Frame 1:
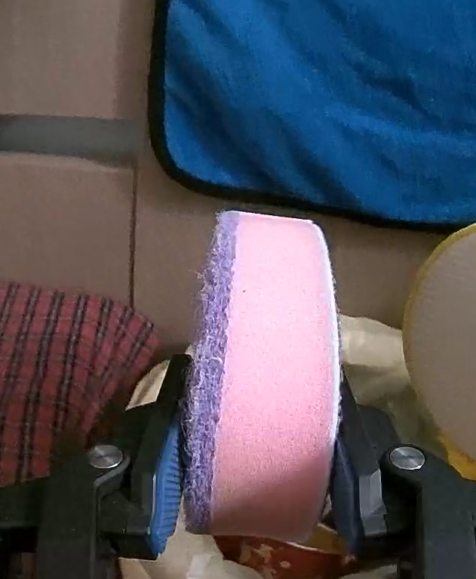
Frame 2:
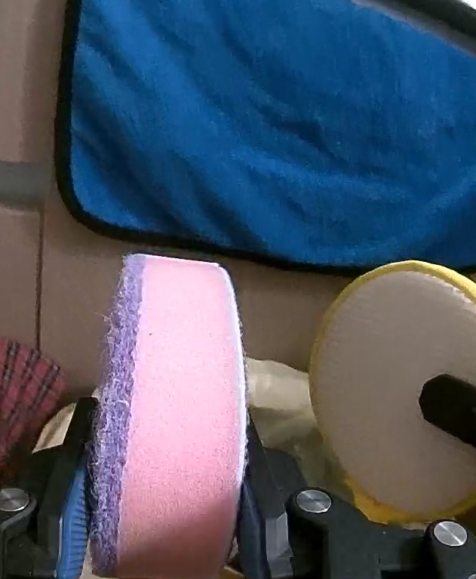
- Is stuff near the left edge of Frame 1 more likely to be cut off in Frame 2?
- Yes
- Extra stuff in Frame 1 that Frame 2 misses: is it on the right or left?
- Left
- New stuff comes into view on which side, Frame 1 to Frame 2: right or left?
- Right
